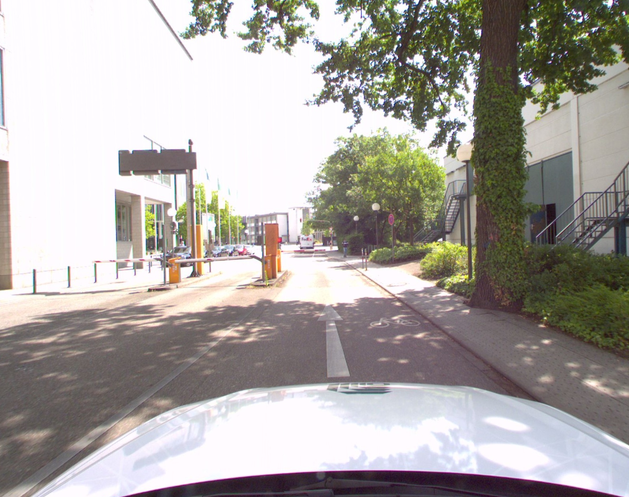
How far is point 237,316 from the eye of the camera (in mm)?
7889

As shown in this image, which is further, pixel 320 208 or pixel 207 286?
pixel 320 208

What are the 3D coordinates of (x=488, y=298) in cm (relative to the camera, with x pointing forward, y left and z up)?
(715, -340, -95)

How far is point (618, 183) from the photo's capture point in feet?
41.5

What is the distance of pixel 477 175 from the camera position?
7.14 m

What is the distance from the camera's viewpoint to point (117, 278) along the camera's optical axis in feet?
63.5

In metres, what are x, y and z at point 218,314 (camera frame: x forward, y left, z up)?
(8.18, 1.92, -1.33)

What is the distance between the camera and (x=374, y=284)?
1314cm

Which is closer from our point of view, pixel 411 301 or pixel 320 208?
pixel 411 301

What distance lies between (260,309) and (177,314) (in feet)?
5.51

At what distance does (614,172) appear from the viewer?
12.8 meters

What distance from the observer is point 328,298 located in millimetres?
10117

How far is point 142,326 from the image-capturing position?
7.37 m

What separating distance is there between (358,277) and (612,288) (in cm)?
997

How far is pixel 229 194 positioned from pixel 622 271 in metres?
50.3

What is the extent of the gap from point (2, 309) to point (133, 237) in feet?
74.0

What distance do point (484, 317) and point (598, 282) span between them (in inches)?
86.0

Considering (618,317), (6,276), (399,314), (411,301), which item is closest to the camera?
(618,317)

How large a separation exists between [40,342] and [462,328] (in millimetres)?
6548

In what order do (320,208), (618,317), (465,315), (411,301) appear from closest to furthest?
(618,317)
(465,315)
(411,301)
(320,208)

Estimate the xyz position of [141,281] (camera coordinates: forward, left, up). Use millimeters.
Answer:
(17368, 7299, -1382)

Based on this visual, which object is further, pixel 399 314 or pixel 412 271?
pixel 412 271

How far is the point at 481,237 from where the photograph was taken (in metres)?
7.23
